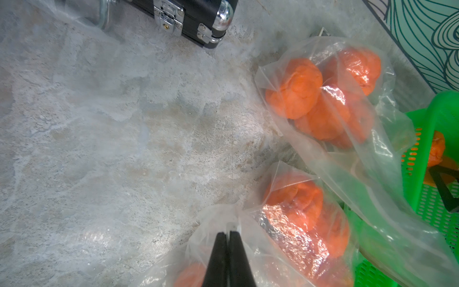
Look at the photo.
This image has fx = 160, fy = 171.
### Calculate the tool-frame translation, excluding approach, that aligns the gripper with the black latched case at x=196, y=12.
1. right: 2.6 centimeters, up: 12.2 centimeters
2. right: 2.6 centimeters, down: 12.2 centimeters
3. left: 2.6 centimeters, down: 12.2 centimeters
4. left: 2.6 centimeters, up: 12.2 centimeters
4. left: 2.6 centimeters, up: 12.2 centimeters

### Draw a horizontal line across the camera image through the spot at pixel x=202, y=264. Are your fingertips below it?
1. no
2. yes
1. no

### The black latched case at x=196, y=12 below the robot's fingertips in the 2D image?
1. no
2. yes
1. no

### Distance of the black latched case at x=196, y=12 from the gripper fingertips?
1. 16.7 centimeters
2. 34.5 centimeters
1. 16.7 centimeters

